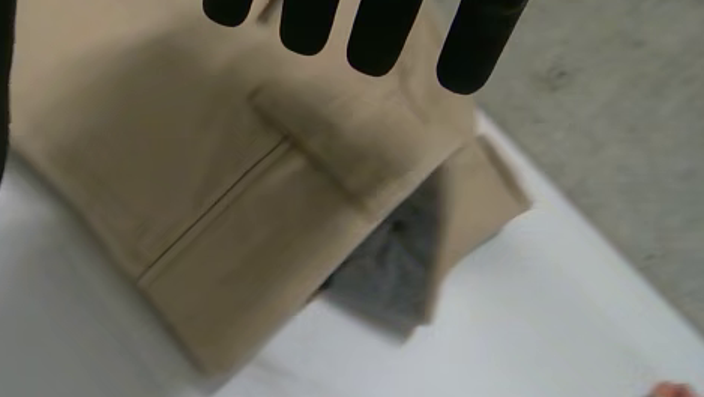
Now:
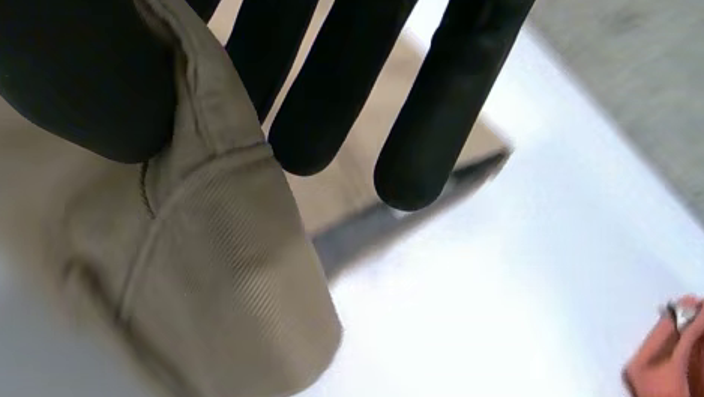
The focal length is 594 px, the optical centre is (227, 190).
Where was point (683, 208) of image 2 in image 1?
[637, 274]
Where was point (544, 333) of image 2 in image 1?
out of view
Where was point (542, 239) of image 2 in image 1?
[497, 330]
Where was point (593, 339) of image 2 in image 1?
out of view
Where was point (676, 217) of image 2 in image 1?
[632, 285]
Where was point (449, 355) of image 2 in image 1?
out of view
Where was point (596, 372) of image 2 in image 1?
out of view
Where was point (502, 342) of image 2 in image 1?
out of view
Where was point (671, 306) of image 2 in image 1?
out of view
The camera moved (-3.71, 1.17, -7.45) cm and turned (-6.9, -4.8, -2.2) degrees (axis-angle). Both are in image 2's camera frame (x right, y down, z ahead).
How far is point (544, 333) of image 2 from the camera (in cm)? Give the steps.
Same point in image 1: out of view, so can't triangulate
Depth by eye ~ 33.6 cm
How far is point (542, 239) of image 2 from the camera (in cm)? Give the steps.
Same point in image 1: (497, 330)
Lens distortion: small
Corrected for the turn = (497, 330) rotated by (6.9, 4.8, 2.2) degrees = (548, 272)
Parallax in y = 272 - 239 = 33 px
Pixels from centre = 272 - 190 = 82 px
Depth = (focal length * move down - pixels from centre * move ahead) / parallax = (594 * 1.17 - 82 * (-7.45)) / 33 = (694.98 - (-610.9)) / 33 = 1305.88 / 33 = 39.6 cm
